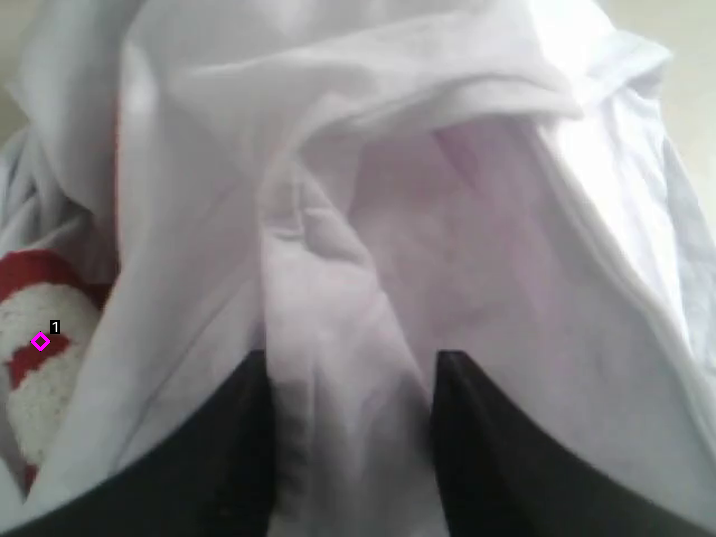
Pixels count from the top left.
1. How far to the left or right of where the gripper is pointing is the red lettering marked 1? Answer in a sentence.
The off-center distance of the red lettering marked 1 from the gripper centerline is 81 millimetres left.
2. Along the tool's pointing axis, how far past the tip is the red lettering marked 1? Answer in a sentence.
Projected onto the approach axis, the distance from the fingertips to the red lettering marked 1 comes to 21 millimetres.
